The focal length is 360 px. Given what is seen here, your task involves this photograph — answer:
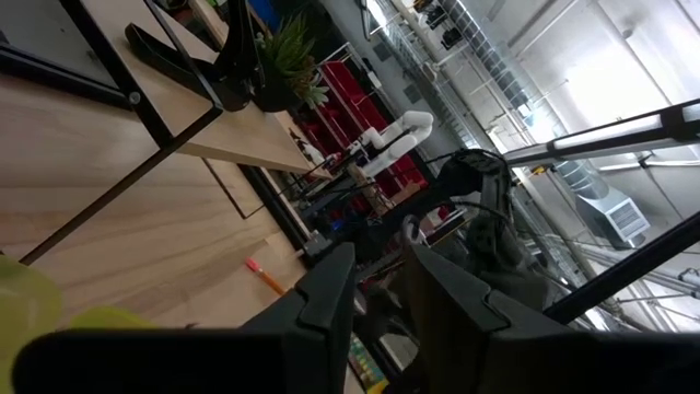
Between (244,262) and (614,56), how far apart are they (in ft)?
10.507

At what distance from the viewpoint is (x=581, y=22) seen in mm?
2712

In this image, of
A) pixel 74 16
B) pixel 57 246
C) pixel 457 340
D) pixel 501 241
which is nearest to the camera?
pixel 457 340

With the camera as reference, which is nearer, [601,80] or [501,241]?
[501,241]

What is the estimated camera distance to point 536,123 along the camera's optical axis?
141.41 inches

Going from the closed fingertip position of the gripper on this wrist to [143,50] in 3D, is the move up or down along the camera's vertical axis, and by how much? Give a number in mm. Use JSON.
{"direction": "up", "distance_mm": 120}

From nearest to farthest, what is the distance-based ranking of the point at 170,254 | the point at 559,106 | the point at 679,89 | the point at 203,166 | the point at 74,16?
the point at 74,16, the point at 170,254, the point at 203,166, the point at 679,89, the point at 559,106

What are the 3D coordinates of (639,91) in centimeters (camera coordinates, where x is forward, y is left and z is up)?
(259.8, -213.1, 80.9)

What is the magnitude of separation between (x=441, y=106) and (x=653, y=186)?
220.0 cm

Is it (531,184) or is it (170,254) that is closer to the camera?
(170,254)

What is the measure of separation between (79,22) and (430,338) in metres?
0.268

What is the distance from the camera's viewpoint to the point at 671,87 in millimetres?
2407

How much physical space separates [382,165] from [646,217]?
8.493ft

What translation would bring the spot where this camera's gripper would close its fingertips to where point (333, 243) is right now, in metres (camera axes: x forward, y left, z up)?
(0.659, 0.052, -0.074)

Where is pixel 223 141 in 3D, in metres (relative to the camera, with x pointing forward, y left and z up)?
(0.287, 0.104, 0.048)

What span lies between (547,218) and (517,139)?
0.999 metres

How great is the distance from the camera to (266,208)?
76.3 cm

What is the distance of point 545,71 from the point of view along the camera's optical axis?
3391mm

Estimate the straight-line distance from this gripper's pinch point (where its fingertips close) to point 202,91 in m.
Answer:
0.168

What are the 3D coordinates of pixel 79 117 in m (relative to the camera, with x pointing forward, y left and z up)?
(0.384, 0.300, 0.091)

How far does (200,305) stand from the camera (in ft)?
1.181

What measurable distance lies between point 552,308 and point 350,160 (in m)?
1.926

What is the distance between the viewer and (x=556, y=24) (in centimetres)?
294.9

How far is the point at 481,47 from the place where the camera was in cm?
363.2

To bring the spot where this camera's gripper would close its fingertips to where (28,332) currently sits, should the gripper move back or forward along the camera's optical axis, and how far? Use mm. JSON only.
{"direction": "forward", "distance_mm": 99}

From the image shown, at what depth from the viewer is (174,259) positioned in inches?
14.63

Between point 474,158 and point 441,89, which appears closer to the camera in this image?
point 474,158
